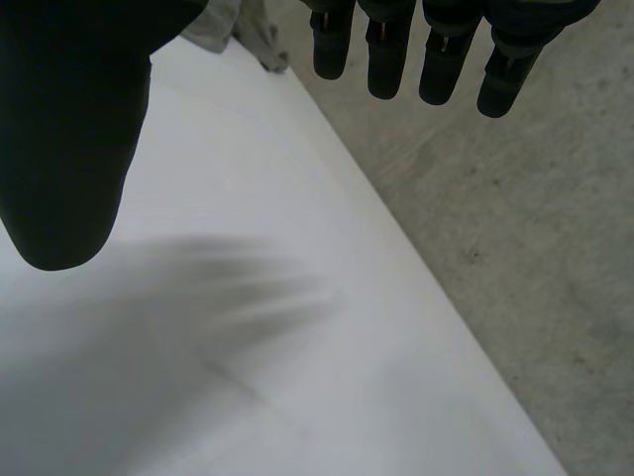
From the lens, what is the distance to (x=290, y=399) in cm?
23.3

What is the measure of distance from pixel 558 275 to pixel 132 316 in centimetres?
58.4

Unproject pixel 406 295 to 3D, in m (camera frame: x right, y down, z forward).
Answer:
(0.117, 0.076, 0.493)

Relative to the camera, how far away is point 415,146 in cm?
68.0

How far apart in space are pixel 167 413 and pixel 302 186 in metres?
0.311

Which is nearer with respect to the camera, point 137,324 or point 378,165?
point 137,324

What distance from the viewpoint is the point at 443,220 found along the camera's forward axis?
653mm

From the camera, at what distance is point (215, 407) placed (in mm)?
192

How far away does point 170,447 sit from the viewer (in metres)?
0.165

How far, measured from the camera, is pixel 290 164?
0.466 m

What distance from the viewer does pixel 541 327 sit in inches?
22.69

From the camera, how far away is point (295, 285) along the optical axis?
12.25 inches

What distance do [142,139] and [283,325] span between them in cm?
16.7

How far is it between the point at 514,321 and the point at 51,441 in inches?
24.07

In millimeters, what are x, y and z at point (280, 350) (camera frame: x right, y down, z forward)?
(-21, 74, 252)

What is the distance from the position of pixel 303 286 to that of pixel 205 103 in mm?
213

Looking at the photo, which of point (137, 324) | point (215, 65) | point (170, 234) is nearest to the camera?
point (137, 324)

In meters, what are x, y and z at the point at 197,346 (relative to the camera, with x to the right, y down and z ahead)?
(-0.061, 0.059, 0.207)

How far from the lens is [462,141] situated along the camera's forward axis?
2.097 feet

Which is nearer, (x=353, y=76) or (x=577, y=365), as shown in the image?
(x=577, y=365)

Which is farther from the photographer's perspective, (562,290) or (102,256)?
(562,290)

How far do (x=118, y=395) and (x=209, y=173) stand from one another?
194 mm

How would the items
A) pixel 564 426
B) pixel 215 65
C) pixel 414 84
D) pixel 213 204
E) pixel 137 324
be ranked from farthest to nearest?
pixel 414 84
pixel 564 426
pixel 215 65
pixel 213 204
pixel 137 324
